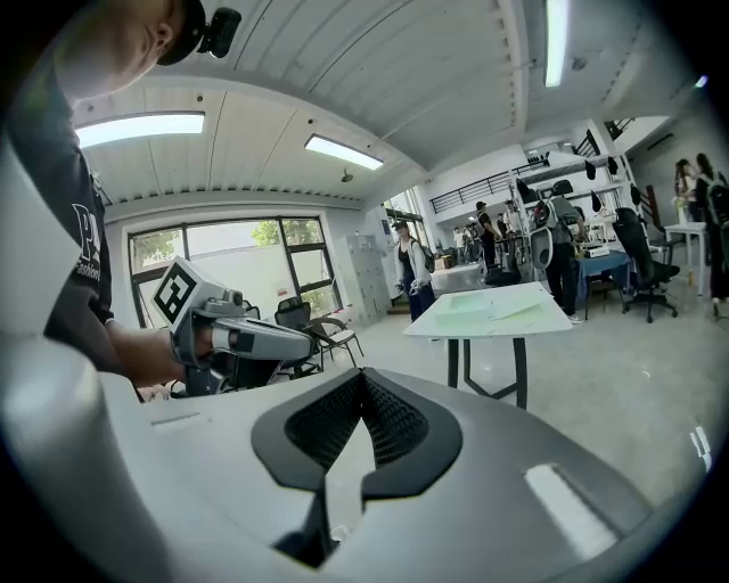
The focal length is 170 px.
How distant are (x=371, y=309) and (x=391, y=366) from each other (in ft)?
5.792

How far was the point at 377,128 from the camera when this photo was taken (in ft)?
5.845

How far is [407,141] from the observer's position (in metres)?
2.169

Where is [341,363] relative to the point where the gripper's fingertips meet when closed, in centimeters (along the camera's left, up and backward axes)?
(33.0, -99.5, -202.9)

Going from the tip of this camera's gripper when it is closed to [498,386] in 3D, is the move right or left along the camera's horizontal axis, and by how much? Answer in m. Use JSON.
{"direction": "right", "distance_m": 1.011}

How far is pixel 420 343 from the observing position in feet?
7.096

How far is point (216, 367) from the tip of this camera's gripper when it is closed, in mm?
173

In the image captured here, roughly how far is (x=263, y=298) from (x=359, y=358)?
197.5 cm

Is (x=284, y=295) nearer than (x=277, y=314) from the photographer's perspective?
No

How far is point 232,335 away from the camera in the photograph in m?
0.141

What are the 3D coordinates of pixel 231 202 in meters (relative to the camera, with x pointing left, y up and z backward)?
(2.093, 1.284, -2.104)

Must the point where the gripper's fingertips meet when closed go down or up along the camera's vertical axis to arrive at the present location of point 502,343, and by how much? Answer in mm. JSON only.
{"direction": "down", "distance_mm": 573}

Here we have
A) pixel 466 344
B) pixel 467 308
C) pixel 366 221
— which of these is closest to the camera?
pixel 467 308

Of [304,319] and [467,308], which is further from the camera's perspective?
[304,319]

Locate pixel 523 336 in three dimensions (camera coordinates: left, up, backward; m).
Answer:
(-0.545, -0.181, -0.460)

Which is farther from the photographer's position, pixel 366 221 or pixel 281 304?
pixel 366 221

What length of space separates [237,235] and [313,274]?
5.494 ft

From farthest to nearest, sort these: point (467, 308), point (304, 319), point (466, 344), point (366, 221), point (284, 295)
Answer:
1. point (366, 221)
2. point (284, 295)
3. point (304, 319)
4. point (466, 344)
5. point (467, 308)

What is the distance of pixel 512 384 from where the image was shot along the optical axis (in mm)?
960

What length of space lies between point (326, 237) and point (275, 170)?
5.929ft

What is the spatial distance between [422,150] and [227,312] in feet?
11.407

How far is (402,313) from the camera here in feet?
11.842

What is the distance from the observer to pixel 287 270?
10.273 ft

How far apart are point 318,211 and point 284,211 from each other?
0.776m

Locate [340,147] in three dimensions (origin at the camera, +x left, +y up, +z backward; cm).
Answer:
(30.0, 154.7, -161.7)

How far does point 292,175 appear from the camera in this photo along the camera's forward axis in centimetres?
236.9

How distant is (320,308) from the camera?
360.1 centimetres
